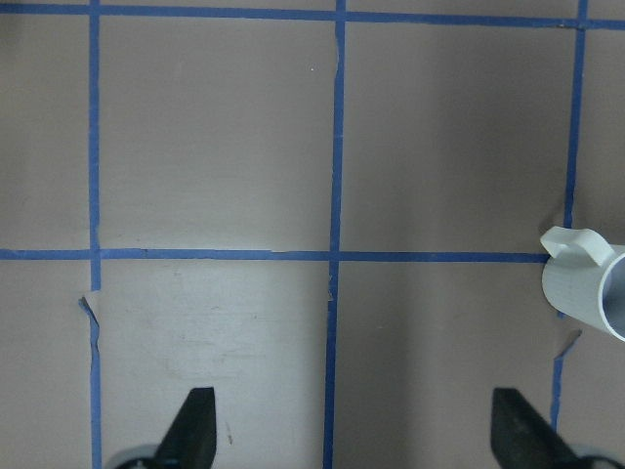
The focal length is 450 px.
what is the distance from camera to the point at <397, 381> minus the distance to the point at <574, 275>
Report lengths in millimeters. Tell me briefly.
About 62 mm further away.
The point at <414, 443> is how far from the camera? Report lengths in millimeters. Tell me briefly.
I'd say 481 mm.
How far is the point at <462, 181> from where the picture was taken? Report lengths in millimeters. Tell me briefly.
Around 463 mm.
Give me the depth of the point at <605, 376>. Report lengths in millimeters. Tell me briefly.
I'd say 483 mm.
